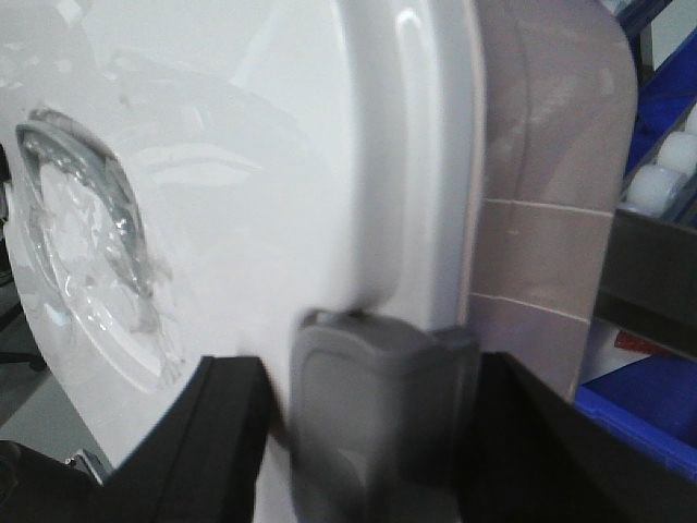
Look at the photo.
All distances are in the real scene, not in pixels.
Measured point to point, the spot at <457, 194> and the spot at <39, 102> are 0.144 metres apart.
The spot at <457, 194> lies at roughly 0.084 metres from the camera.
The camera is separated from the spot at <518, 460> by 0.081 metres.
